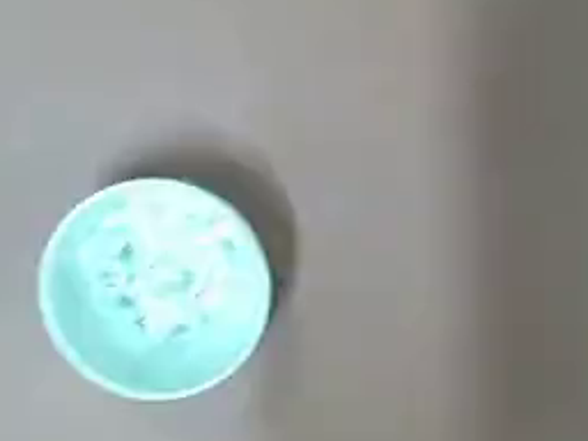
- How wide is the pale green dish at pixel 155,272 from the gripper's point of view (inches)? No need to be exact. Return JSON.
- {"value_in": 6}
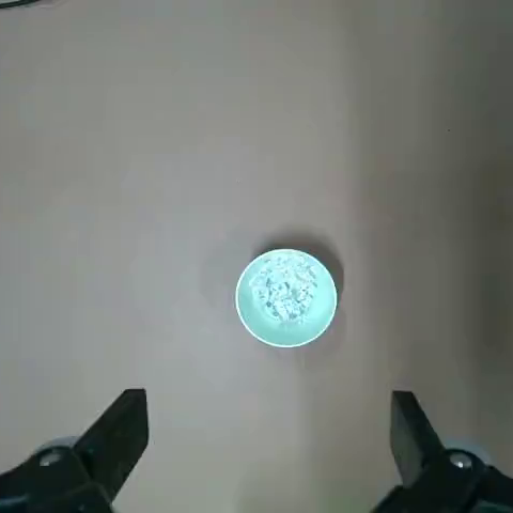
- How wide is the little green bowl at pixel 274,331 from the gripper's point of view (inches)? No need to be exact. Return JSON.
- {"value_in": 6}
